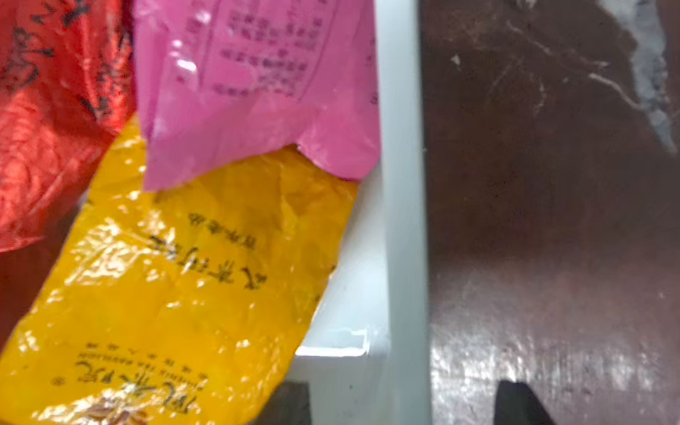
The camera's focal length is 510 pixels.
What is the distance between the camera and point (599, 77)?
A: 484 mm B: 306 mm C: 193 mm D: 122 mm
D: 122 mm

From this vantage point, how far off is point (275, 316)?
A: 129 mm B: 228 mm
A: 129 mm

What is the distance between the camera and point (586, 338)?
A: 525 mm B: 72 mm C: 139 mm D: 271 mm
C: 139 mm

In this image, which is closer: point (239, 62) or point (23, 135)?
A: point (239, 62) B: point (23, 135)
A: point (239, 62)

